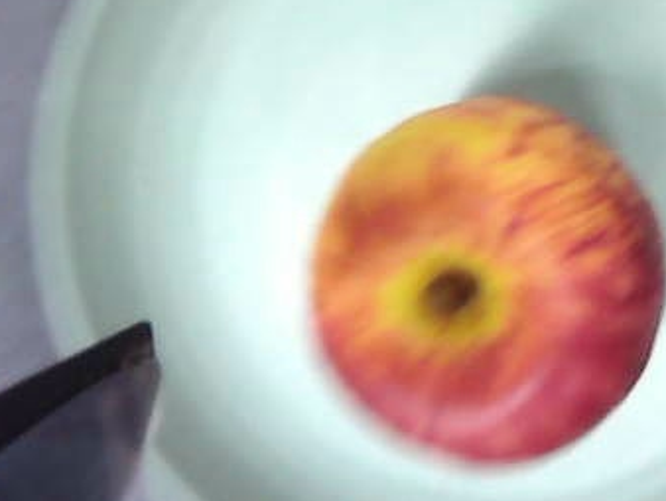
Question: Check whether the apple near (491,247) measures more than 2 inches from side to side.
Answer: yes

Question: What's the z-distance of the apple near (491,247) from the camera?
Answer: approximately 6.0 inches

